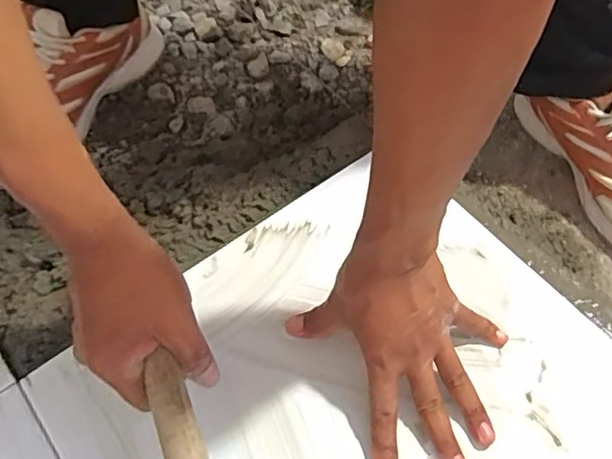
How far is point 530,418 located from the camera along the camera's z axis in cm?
47.6

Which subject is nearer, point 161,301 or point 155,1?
point 161,301

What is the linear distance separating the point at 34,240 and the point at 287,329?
29.8cm

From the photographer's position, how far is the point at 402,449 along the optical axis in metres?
0.47

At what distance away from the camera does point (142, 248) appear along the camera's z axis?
1.382ft

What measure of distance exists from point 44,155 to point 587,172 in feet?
1.66

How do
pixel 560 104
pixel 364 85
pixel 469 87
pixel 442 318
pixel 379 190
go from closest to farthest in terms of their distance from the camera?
pixel 469 87
pixel 379 190
pixel 442 318
pixel 560 104
pixel 364 85

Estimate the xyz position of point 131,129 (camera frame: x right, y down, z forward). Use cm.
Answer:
(-20.4, -12.3, 74.0)

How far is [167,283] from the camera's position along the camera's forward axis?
423 millimetres

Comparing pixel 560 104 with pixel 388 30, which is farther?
pixel 560 104

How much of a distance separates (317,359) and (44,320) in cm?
24.1

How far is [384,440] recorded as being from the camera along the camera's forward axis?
1.502 ft

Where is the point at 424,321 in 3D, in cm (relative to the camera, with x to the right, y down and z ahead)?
(9.3, 7.1, 44.8)

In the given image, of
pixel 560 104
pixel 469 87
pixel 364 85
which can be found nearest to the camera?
pixel 469 87

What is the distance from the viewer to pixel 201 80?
77.7cm

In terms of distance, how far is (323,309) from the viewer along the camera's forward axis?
52.0 centimetres

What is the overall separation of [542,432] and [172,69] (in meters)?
0.62

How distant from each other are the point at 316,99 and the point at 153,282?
1.295 ft

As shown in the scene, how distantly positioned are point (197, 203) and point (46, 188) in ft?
0.75

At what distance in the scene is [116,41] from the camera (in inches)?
27.78

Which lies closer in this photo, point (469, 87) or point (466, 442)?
point (469, 87)

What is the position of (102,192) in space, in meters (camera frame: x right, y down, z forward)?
(-0.130, -0.026, 0.410)

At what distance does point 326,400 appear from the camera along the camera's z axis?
49.6 cm
